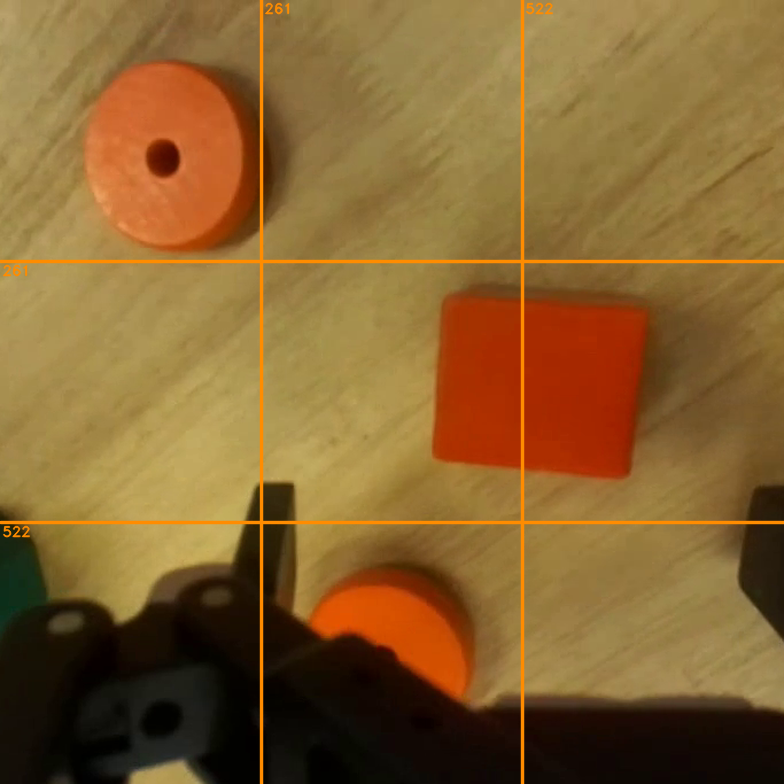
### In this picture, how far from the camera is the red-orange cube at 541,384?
The z-distance from the camera to the red-orange cube at 541,384 is 13.6 cm.

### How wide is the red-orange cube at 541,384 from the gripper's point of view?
A gripper closing on the red-orange cube at 541,384 needs an opening of about 3.2 cm.

